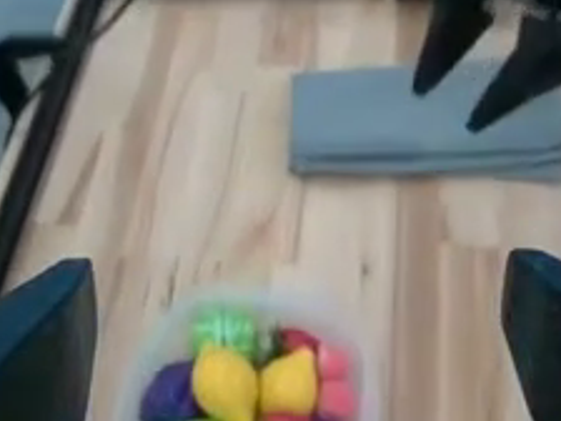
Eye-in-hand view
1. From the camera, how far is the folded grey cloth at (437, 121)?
71.2 cm
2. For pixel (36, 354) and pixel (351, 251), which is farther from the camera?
pixel (351, 251)
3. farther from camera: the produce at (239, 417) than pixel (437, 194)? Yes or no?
no
